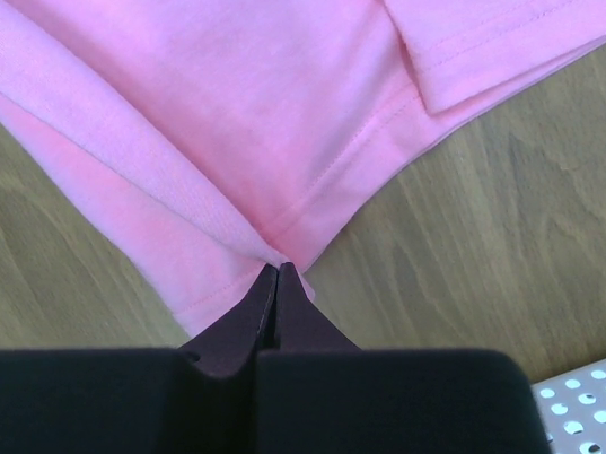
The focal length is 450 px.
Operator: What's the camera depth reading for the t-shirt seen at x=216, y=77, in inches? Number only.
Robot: 6.5
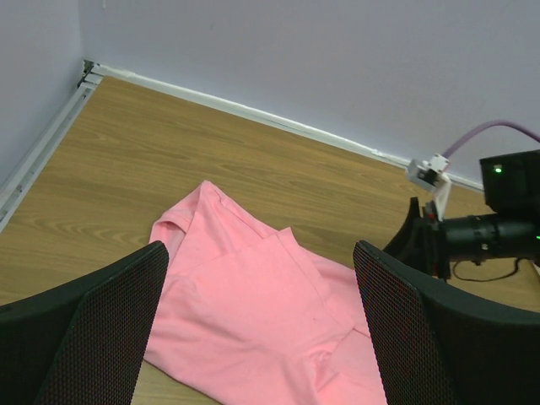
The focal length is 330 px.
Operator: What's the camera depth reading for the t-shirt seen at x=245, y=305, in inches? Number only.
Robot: 16.2
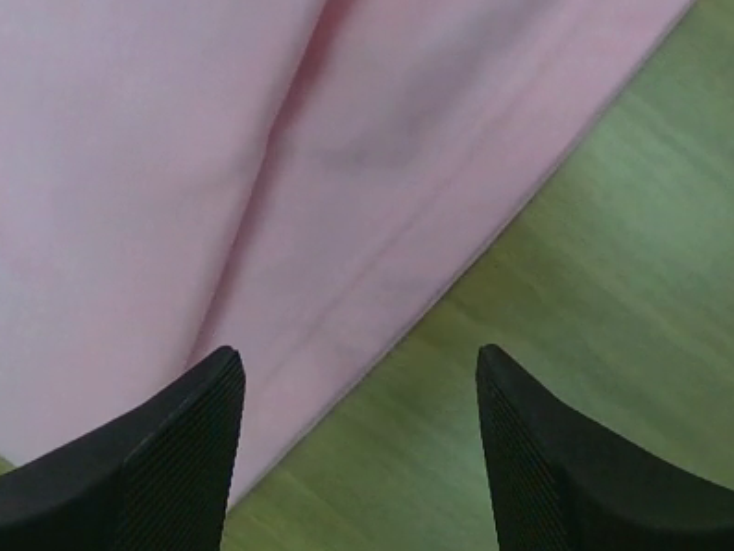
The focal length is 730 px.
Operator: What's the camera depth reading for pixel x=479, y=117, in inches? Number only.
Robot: 7.1
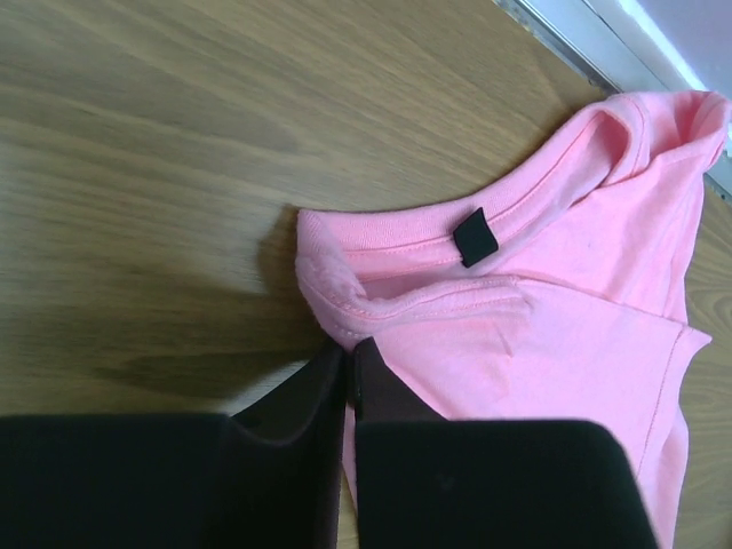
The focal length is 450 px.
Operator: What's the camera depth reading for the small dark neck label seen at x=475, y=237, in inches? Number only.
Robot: 6.5
